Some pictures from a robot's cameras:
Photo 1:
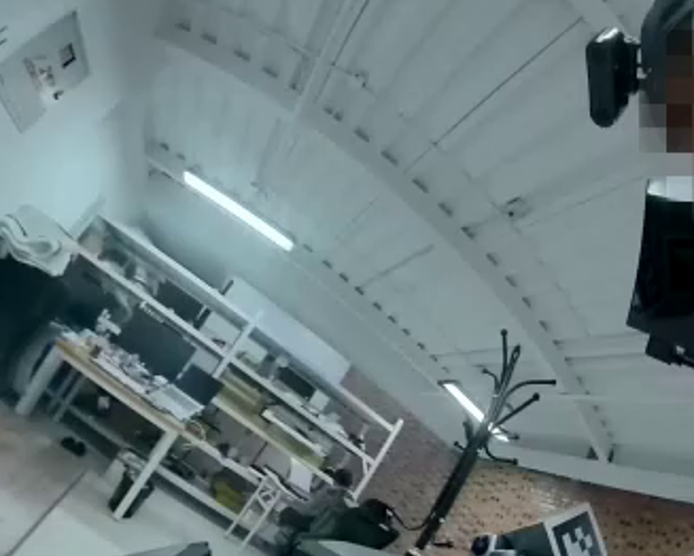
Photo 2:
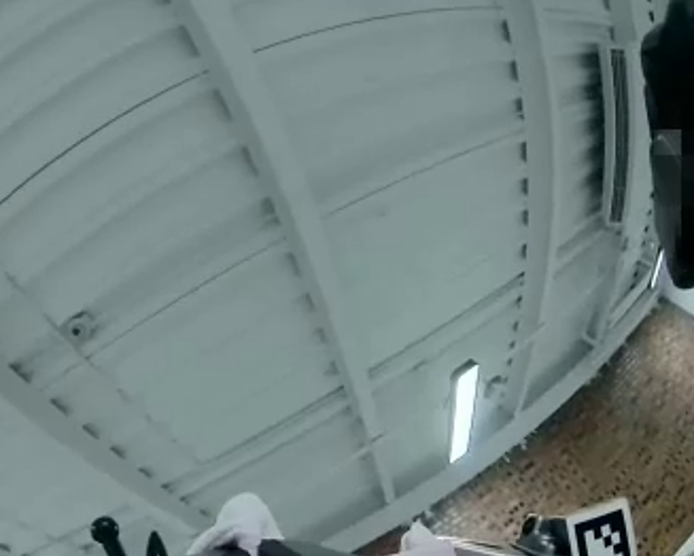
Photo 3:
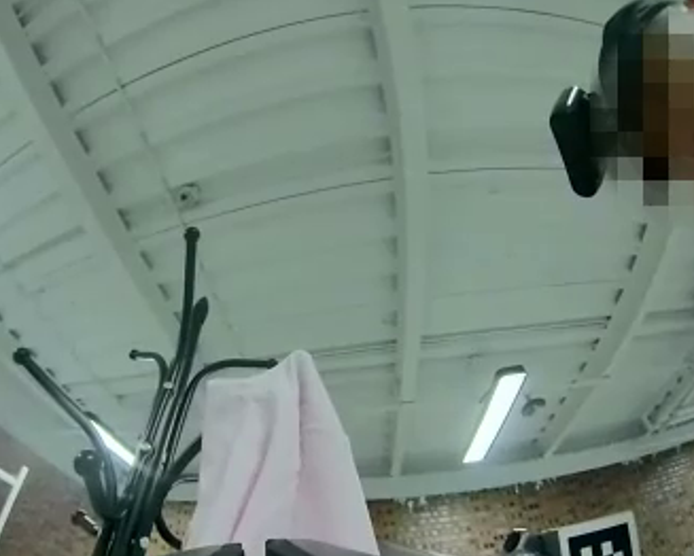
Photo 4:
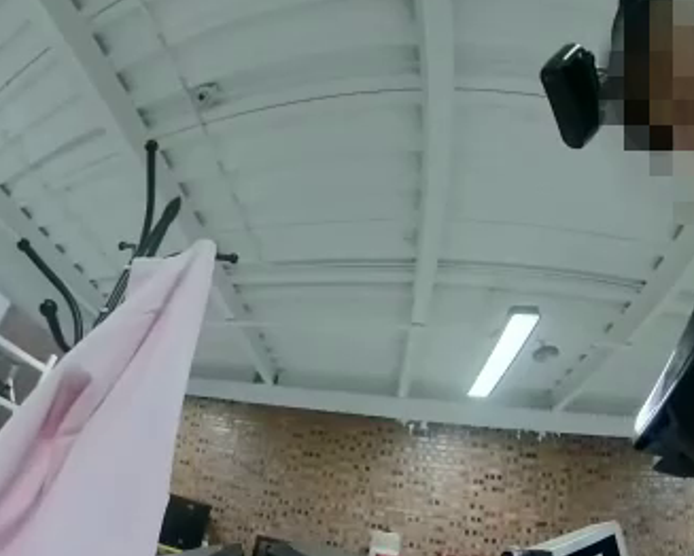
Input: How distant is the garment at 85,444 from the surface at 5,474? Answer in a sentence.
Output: A string stretched from the surface at 5,474 to the garment at 85,444 would measure 7 cm.
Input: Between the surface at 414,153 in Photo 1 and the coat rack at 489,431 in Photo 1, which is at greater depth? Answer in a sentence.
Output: Comparing how far the surface at 414,153 in Photo 1 and the coat rack at 489,431 in Photo 1 are from the camera, the farther is the surface at 414,153 in Photo 1.
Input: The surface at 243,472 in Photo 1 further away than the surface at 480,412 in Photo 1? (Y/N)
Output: N.
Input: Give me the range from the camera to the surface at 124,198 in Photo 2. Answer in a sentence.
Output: The surface at 124,198 in Photo 2 appears at a camera distance of 103 cm.
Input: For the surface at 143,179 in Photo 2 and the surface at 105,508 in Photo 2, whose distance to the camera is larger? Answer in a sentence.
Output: Between the surface at 143,179 in Photo 2 and the surface at 105,508 in Photo 2, the one lying at greater depth is the surface at 105,508 in Photo 2.
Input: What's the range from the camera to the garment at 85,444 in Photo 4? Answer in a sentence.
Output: From where the picture was taken, the garment at 85,444 in Photo 4 is about 16 cm away.
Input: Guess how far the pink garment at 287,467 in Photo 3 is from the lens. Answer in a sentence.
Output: By my estimate, the pink garment at 287,467 in Photo 3 is 17 cm from the camera.
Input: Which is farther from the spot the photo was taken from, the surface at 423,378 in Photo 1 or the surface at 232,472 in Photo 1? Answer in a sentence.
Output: Comparing the surface at 423,378 in Photo 1 with the surface at 232,472 in Photo 1, the object at greater depth is the surface at 423,378 in Photo 1.
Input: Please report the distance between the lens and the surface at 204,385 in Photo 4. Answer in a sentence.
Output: The surface at 204,385 in Photo 4 is at a depth of 341 cm.
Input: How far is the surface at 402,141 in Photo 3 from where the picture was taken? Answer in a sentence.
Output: From where the picture was taken, the surface at 402,141 in Photo 3 is about 138 cm away.
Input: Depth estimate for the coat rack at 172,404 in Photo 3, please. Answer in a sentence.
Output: The z-distance from the camera to the coat rack at 172,404 in Photo 3 is 33 cm.
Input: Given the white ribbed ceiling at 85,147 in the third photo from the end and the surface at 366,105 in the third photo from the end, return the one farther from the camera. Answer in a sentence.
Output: Checking the white ribbed ceiling at 85,147 in the third photo from the end against the surface at 366,105 in the third photo from the end, the farther from the camera turns out to be the surface at 366,105 in the third photo from the end.
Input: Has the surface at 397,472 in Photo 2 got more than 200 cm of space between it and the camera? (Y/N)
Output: Y.
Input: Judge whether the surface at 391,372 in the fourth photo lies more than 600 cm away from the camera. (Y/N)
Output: N.
